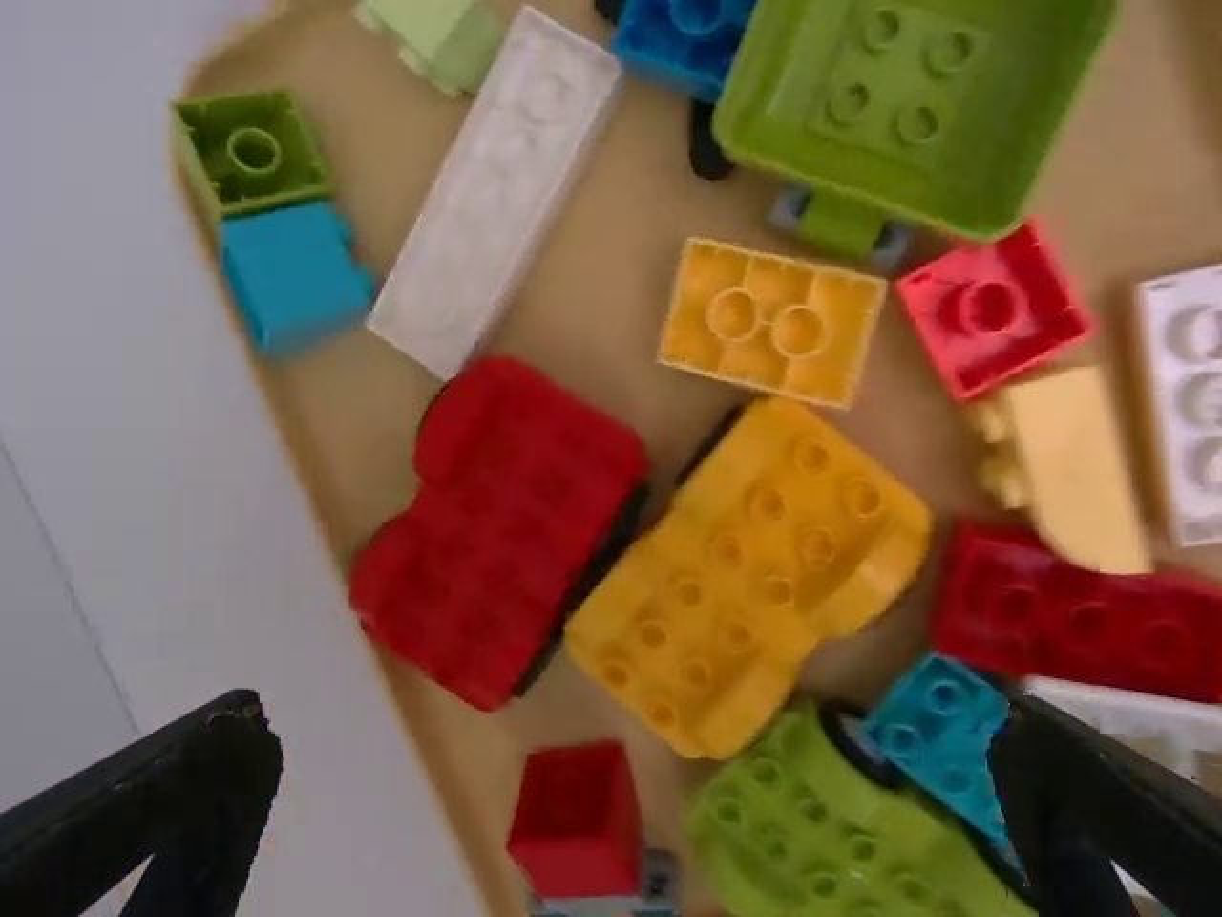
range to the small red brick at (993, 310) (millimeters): 174
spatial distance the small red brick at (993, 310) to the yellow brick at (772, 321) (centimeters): 5.1
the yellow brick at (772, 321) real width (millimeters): 33
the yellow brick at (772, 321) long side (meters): 0.049
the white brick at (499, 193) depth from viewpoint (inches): 7.9
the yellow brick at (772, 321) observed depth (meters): 0.182
